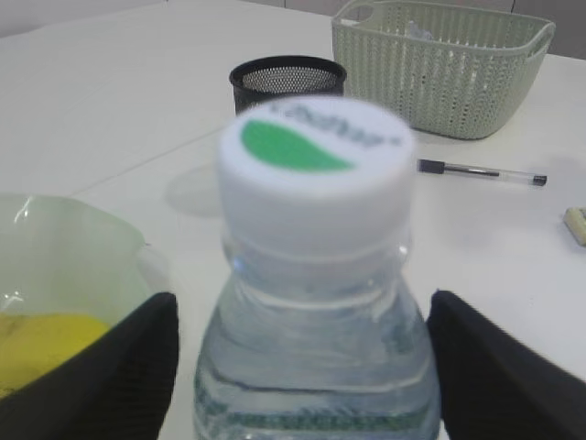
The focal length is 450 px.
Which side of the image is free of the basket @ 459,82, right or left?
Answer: left
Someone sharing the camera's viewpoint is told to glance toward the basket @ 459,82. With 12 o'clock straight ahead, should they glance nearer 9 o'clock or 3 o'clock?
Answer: 3 o'clock
